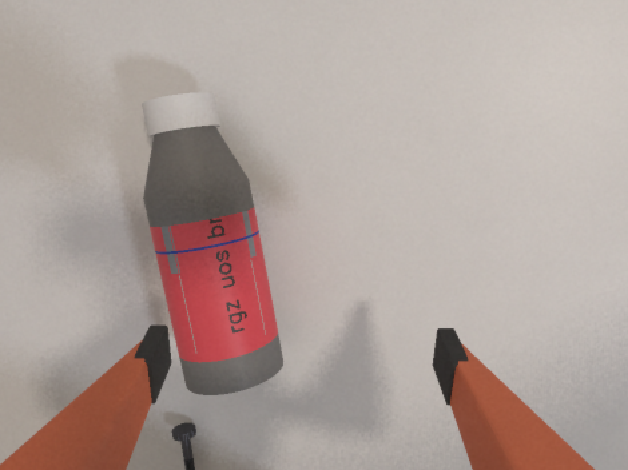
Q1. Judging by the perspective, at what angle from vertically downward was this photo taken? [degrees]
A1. roughly 14 deg

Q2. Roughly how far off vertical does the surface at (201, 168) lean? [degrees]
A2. roughly 52 deg

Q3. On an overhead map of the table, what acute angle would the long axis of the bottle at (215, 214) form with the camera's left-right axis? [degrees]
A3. roughly 80 deg

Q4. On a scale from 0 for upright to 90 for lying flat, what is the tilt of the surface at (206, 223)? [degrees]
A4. roughly 65 deg

